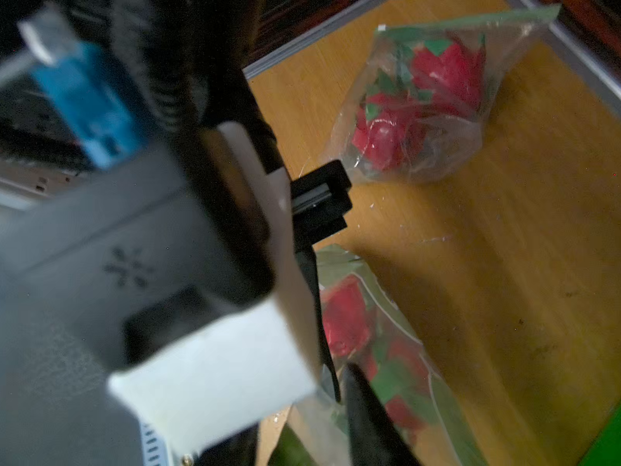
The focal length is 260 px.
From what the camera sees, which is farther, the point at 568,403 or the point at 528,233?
the point at 528,233

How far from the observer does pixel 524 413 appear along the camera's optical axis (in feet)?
1.069

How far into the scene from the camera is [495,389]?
337mm

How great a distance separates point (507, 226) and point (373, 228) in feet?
0.587

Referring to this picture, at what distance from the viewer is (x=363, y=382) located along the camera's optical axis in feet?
0.292

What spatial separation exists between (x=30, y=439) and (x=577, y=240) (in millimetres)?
908

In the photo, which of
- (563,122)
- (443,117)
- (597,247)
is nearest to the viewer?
(443,117)

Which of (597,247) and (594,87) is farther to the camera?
(594,87)

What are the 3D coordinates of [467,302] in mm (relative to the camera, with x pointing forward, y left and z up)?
(366, -211, -87)

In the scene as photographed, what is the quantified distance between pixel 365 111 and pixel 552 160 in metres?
0.279

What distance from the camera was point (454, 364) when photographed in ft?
1.151

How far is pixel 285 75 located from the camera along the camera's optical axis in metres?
0.531

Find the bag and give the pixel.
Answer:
(383, 350)

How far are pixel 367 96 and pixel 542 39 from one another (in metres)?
0.326

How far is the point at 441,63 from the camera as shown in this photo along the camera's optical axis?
361 mm

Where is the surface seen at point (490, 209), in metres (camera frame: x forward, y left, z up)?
(0.390, -0.257, 0.032)

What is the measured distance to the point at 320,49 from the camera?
0.530m

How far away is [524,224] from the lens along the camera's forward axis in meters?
0.377
